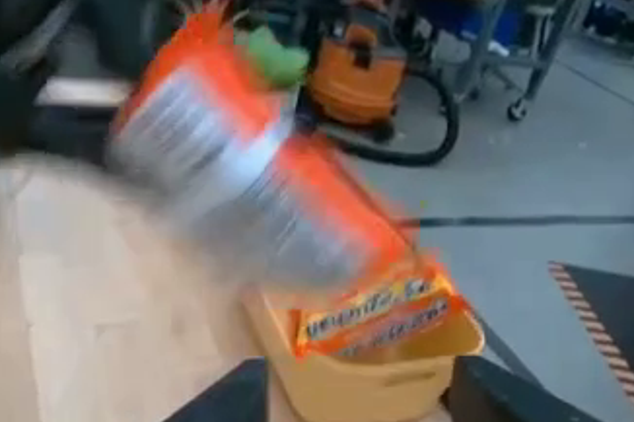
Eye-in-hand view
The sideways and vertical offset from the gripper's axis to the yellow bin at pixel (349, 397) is 2.3 centimeters to the right and 16.8 centimeters down.
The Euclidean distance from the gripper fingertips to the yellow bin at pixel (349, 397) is 31.8 centimeters.
